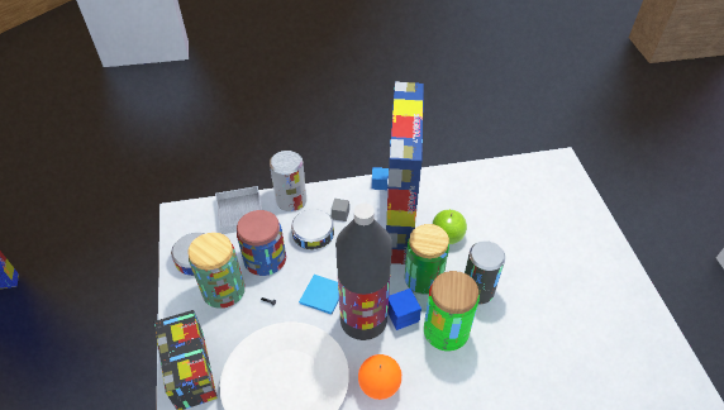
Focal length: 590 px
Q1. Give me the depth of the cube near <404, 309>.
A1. 1.059 meters

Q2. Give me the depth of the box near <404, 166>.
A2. 0.974 meters

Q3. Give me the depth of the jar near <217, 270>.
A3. 1.031 meters

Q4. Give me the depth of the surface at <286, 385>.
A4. 1.014 meters

